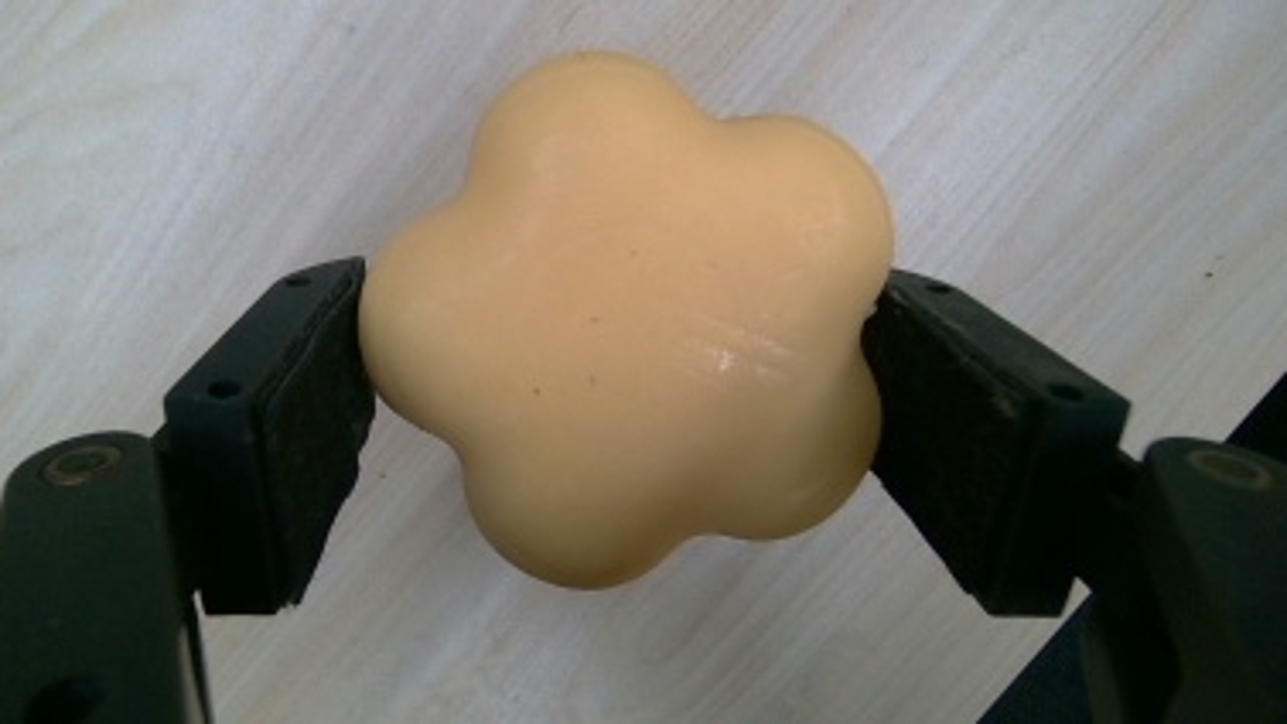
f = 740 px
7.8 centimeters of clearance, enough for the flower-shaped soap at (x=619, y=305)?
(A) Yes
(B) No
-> (A) Yes
